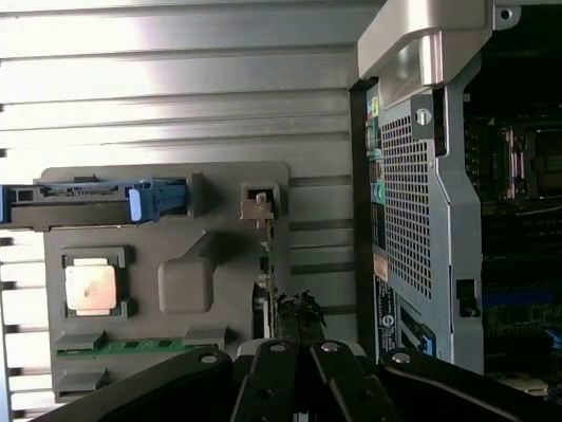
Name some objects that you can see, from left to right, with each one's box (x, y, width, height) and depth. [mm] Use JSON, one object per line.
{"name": "gray parts tray", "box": [41, 162, 248, 239], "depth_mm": 358}
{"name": "green ram module", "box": [56, 338, 145, 19], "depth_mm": 356}
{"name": "cpu processor", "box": [64, 259, 53, 57], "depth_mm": 353}

